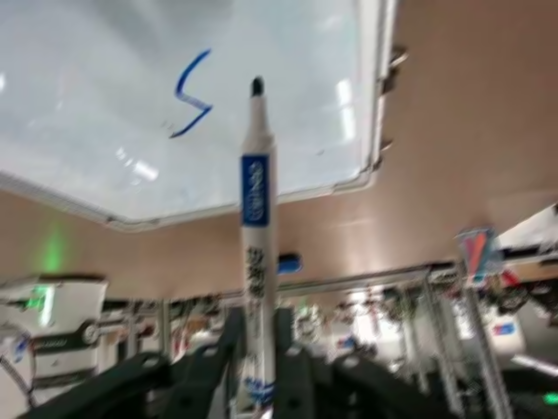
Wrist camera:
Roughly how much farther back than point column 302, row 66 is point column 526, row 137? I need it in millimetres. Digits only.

147

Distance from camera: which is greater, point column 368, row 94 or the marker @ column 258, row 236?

point column 368, row 94

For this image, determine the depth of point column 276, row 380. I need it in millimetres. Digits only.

90

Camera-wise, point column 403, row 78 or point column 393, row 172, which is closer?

point column 403, row 78

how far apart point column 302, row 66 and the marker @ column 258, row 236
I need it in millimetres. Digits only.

114

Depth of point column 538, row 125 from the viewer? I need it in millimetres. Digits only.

317

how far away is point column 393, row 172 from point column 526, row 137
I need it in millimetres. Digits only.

132

